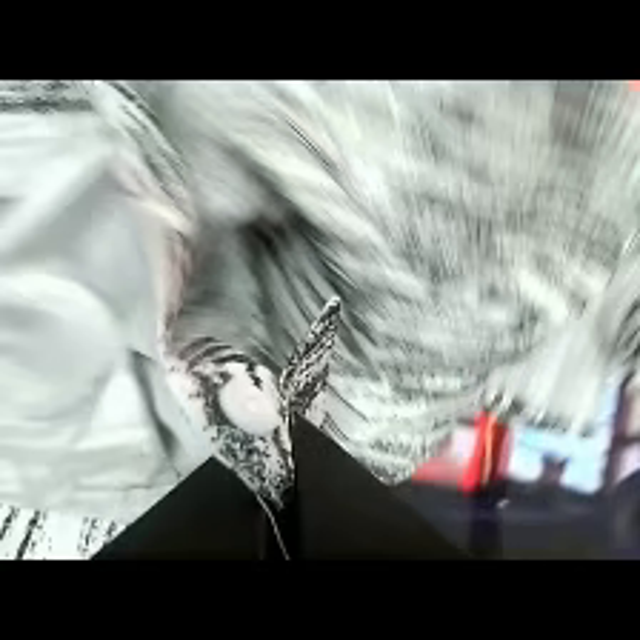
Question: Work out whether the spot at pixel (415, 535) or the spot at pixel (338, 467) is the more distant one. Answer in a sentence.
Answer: Looking at the spot at pixel (415, 535) and the spot at pixel (338, 467), the one further back is the spot at pixel (338, 467).

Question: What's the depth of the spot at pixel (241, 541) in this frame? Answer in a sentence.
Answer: Relative to the camera, the spot at pixel (241, 541) sits at a depth of 112 mm.

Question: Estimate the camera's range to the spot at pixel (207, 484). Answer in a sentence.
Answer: The spot at pixel (207, 484) has a depth from the camera of 112 mm.

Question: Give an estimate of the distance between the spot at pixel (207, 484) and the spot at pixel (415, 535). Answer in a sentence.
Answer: distance from the spot at pixel (207, 484) to the spot at pixel (415, 535) is roughly 36 mm

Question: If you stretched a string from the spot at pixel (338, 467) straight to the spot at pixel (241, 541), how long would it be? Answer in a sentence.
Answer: The vector from the spot at pixel (338, 467) to the spot at pixel (241, 541) has a length of 23 mm.

